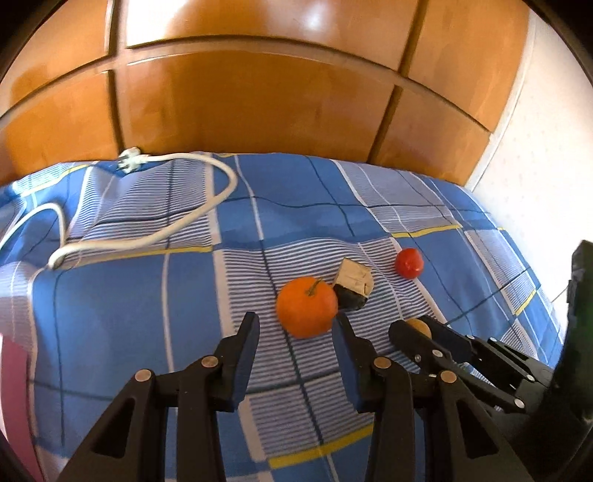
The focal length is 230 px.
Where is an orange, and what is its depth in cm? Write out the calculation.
Location: (307, 301)
Opposite edges: (276, 313), (337, 300)
Apparent span = sqrt((337 - 276)**2 + (313 - 300)**2) = 62 px
Real span ~ 3.7 cm
Depth = focal length * real span / apparent span = 230 * 3.7 / 62 = 13.7 cm
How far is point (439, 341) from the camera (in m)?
0.136
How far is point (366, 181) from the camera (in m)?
0.284
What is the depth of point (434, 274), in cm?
20.0
